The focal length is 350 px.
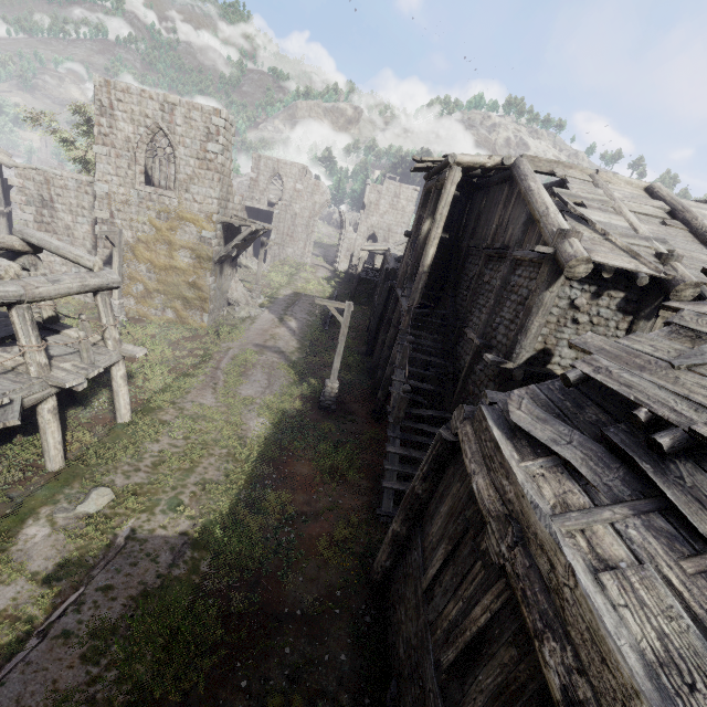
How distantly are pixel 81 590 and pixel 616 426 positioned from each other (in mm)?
9615

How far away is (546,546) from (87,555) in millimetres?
8910

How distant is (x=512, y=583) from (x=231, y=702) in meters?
5.59

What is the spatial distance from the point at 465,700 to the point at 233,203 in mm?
23734

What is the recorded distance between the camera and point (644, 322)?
344 inches

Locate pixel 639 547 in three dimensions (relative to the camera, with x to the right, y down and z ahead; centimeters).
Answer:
(251, 170, 310)

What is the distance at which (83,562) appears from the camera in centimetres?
734

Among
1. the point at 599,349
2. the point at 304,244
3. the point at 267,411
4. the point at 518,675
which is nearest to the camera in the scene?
the point at 518,675

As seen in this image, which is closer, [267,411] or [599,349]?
[599,349]

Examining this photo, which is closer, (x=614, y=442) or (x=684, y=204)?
(x=614, y=442)

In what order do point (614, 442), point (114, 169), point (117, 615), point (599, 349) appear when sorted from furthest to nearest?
point (114, 169) > point (117, 615) > point (599, 349) > point (614, 442)

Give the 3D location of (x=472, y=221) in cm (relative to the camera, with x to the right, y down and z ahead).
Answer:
(532, -592, 1584)

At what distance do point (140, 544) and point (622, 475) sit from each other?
9.31 m

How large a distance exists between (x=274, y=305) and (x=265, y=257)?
1694cm

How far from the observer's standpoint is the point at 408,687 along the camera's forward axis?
539 cm

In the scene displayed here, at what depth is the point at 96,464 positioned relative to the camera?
9961 mm

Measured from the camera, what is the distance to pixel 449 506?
19.1ft

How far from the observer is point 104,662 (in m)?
5.93

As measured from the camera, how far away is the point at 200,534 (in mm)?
8570

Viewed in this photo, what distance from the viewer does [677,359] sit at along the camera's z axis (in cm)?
429

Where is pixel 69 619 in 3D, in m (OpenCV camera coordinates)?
(-5.17, 4.83, 6.42)

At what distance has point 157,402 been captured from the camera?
13.1 metres

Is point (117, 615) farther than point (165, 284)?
No
